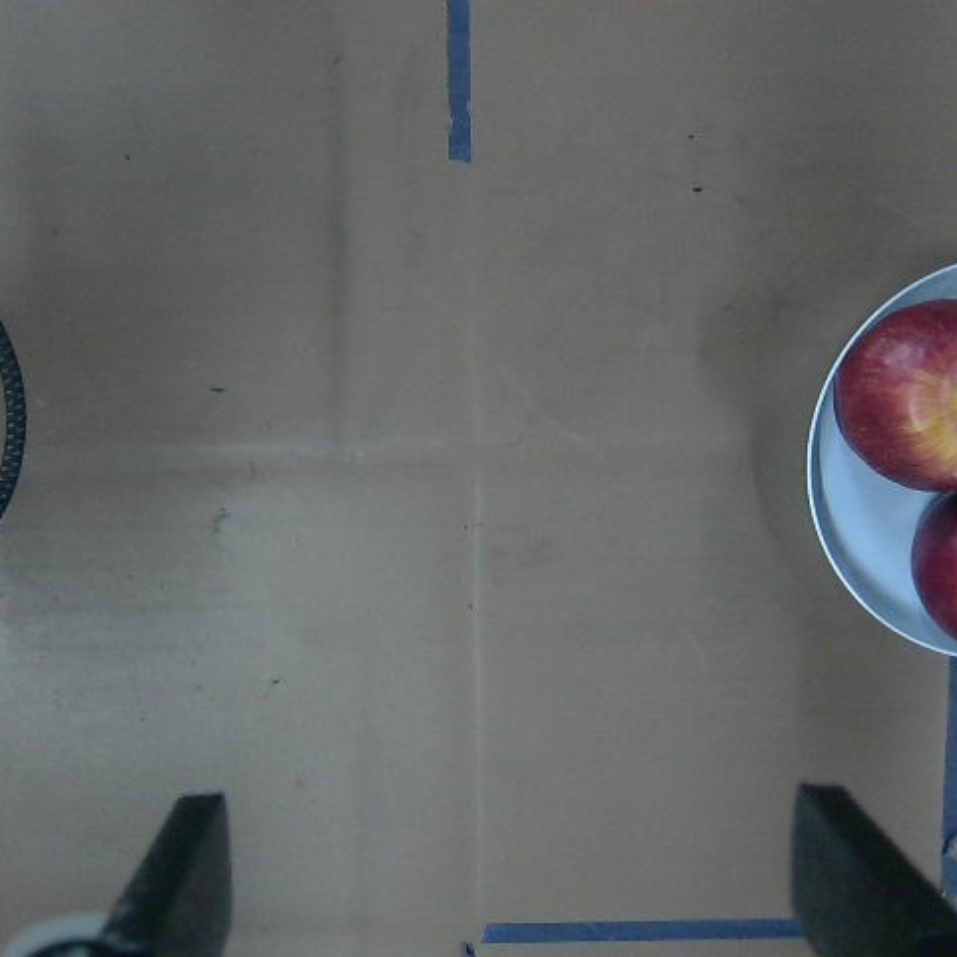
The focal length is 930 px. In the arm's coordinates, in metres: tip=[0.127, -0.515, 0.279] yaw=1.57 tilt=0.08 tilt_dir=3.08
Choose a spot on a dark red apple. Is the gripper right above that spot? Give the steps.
Dark red apple: at (944, 387)
Spot straight below the gripper: (465, 588)
Offset right in the image ≈ 0.187 m
Offset up in the image ≈ 0.086 m
Image right, in the arm's axes = (cos(yaw), sin(yaw)) = (cos(1.57), sin(1.57)) = (0.001, 1.000)
Image up, in the arm's axes = (-sin(yaw), cos(yaw)) = (-1.000, 0.001)
Move = offset right · image right + offset up · image up = 0.187 · (0.001, 1.000) + 0.086 · (-1.000, 0.001) = (-0.086, 0.187) m
New position = tip + move = (0.127, -0.515) + (-0.086, 0.187) = (0.041, -0.328) m
Distance to move = √((-0.086)² + 0.187²) = 0.206 m
Lined up (within 0.02 m)? 0.206 ≥ 0.02, so no
